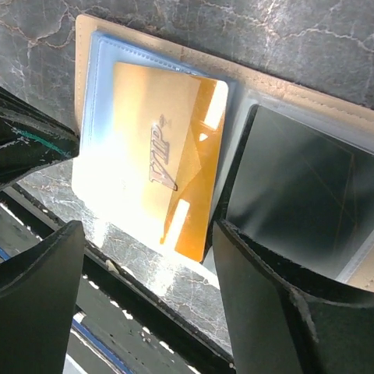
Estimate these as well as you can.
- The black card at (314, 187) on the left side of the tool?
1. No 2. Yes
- 1
